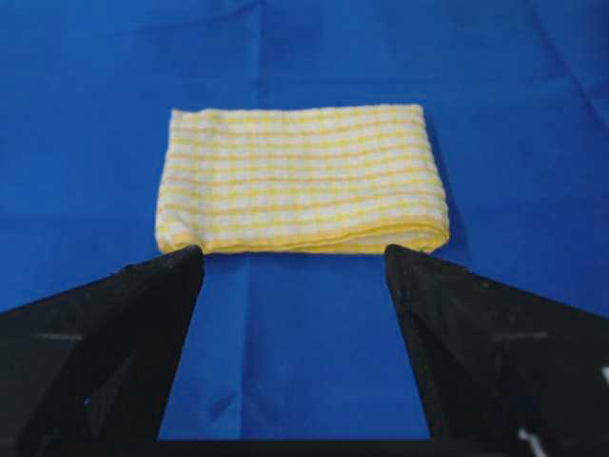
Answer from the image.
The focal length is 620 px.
Q: If I'm looking through this camera, how far away is the point at (x=469, y=33) (inches)?
A: 22.6 in
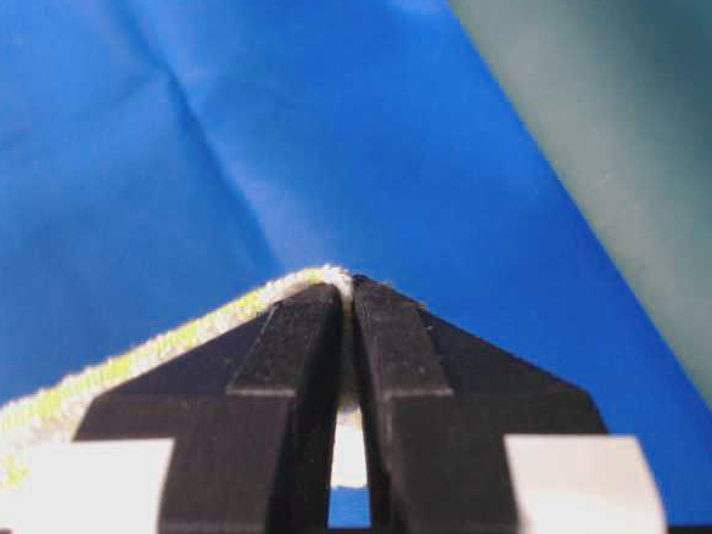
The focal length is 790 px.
Q: If I'm looking through this camera, how far away is the point at (x=169, y=499) (inches)?
A: 3.1 in
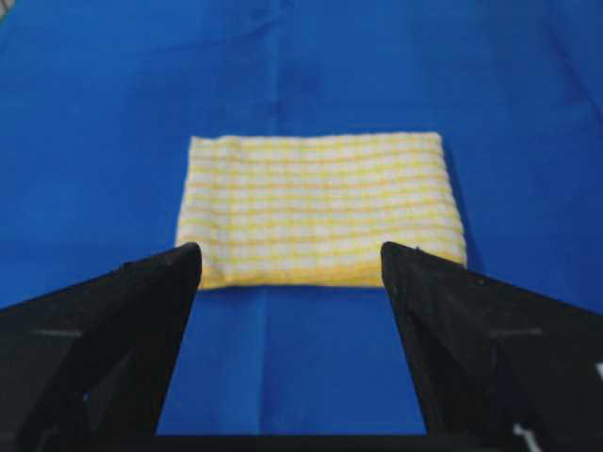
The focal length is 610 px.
Q: If I'm looking through this camera, how far away is the point at (x=313, y=216) (inches)?
A: 16.4 in
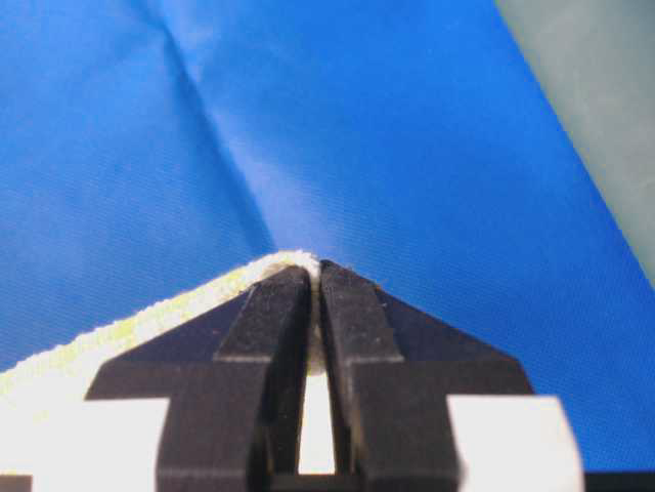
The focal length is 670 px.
Q: If I'm looking through this camera, how far away is the point at (x=412, y=438) (inches)?
A: 3.1 in
